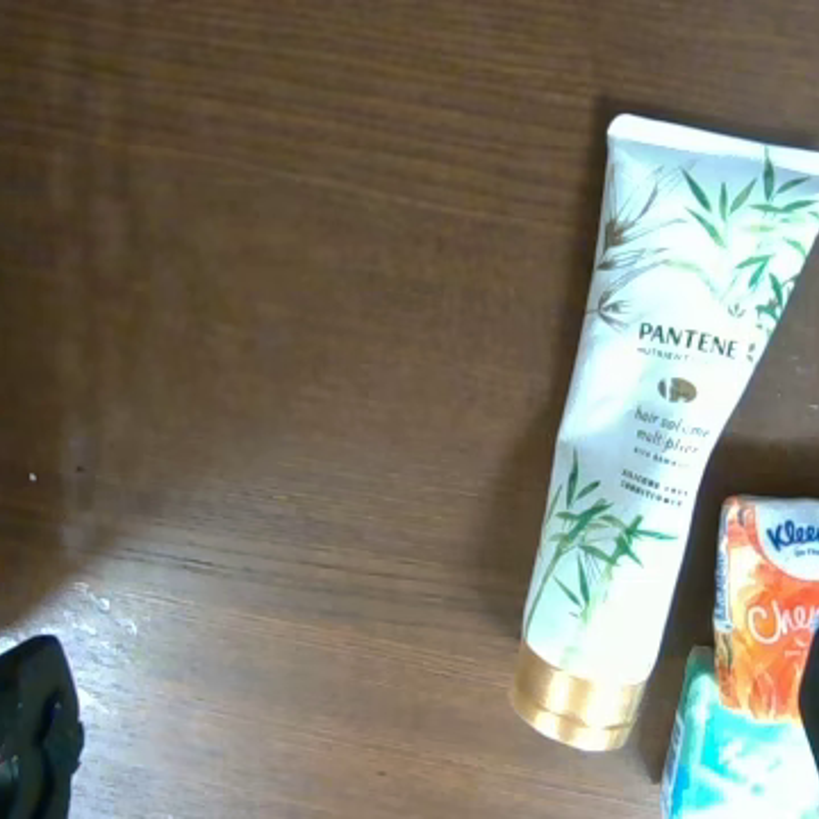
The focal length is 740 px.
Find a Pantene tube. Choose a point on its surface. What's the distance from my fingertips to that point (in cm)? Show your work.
Where the fingertips would meet: at (436, 672), depth: about 9.5 cm
Pantene tube: at (717, 201), depth: about 23.4 cm
Ahead = object depth - fingertip depth = 23.4 - 9.5 = 13.9 cm
Right of the fingertips: about 8.8 cm
Down from the fingertips: about -10.0 cm
Distance = sqrt(ahead^2 + right^2 + down^2) = sqrt(13.9^2 + 8.8^2 + (-10.0)^2) = 19.3 cm
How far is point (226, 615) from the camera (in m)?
0.32
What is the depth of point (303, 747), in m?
0.33
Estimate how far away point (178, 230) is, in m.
0.28
